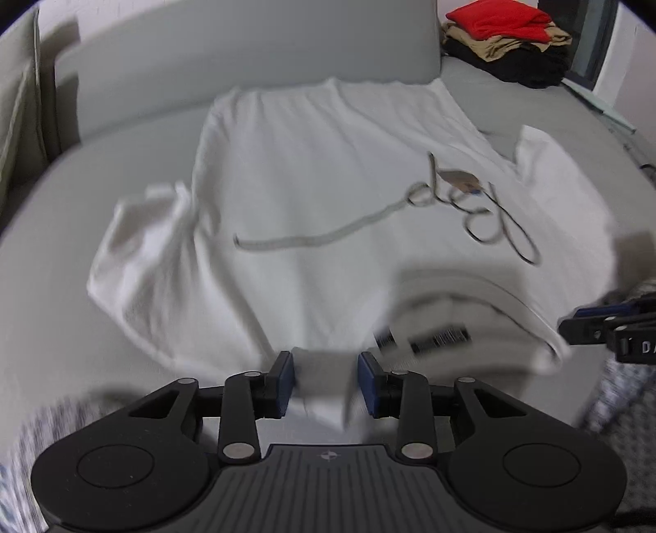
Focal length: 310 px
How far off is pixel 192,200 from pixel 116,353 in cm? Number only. 15.1
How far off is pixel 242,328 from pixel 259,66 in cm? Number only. 51.0
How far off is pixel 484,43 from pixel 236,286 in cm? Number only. 60.9
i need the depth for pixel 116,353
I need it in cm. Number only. 17.6
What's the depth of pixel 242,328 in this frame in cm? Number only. 18.8
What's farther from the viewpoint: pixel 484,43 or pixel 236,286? pixel 484,43
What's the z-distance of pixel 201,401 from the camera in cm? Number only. 8.6
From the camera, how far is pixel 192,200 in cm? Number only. 25.1
